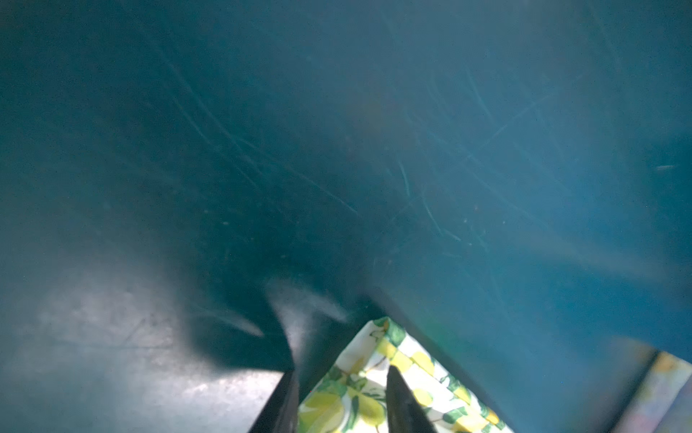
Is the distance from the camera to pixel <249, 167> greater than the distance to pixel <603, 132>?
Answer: No
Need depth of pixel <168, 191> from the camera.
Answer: Approximately 6.9cm
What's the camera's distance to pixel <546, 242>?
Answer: Approximately 14.1cm
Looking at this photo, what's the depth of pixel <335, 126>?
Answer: Approximately 8.1cm
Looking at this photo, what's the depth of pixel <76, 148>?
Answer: Approximately 6.0cm
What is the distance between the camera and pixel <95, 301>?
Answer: Approximately 6.9cm
